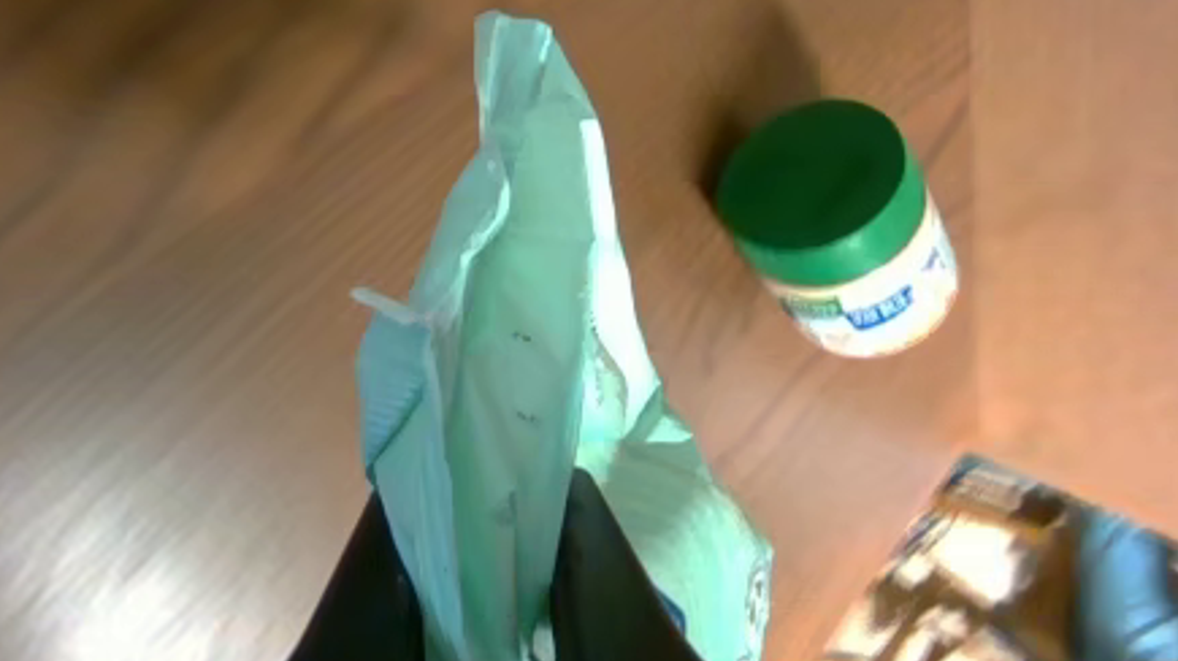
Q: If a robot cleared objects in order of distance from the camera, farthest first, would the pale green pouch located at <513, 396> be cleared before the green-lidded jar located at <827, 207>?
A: no
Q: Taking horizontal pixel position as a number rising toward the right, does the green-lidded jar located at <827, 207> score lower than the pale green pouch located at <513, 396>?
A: no
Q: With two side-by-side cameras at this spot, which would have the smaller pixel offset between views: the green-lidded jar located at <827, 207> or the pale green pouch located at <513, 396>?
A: the green-lidded jar
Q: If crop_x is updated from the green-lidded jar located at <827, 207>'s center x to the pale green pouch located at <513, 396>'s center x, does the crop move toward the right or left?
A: left
